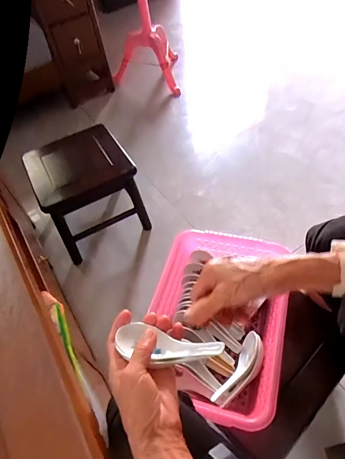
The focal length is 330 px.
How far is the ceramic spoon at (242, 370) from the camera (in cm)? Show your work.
Opposite edges: (259, 335), (218, 406)
Real size across the view ≈ 13.1 cm
Size in pixels = √((259 - 218)² + (406 - 335)²) = 82 px
Depth = focal length × real size / size in pixels = 330 × 13.1 / 82 = 52.7 cm
